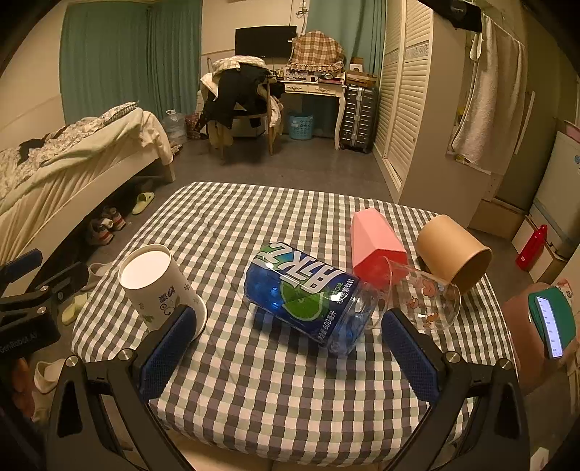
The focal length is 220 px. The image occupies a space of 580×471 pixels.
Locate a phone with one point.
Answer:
(551, 322)

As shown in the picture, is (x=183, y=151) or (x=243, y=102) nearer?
(x=243, y=102)

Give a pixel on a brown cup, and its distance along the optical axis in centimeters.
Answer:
(453,254), 20.5 centimeters

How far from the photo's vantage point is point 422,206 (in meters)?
1.216

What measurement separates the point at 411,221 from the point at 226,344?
0.349 meters

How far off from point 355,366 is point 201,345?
145 millimetres

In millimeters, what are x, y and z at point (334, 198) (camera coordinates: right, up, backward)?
(80, 81, -392)

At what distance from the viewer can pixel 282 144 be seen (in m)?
2.173

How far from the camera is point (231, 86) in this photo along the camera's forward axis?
1.229m

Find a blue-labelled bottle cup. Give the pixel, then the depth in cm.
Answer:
[308, 294], 16.5 cm

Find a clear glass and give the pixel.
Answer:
(421, 297)

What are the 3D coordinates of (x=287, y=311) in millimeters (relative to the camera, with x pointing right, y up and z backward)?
(-2, -56, -175)

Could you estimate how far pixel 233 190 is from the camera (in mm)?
400

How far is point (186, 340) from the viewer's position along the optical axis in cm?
8.8

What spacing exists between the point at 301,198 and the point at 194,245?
198 mm

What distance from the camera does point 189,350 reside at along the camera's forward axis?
177 mm

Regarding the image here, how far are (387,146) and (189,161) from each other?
1.815m

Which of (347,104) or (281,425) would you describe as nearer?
(281,425)

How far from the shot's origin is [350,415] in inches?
5.53

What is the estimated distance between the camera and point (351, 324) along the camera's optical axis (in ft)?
0.525

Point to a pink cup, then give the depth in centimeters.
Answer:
(377, 243), 21.9 centimeters

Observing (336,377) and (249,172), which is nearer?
(336,377)
